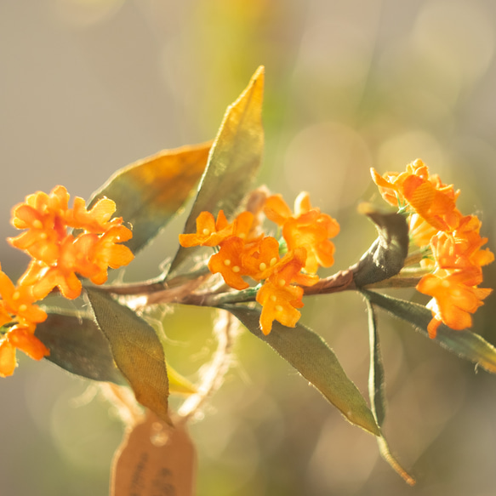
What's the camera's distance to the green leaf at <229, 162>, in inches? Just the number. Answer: 8.0
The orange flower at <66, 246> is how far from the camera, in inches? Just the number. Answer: 6.9
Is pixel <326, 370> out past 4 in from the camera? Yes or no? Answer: Yes
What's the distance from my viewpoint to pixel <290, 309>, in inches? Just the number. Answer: 7.0
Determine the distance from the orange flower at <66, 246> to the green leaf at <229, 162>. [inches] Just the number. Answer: 2.0
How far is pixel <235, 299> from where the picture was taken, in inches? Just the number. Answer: 7.7
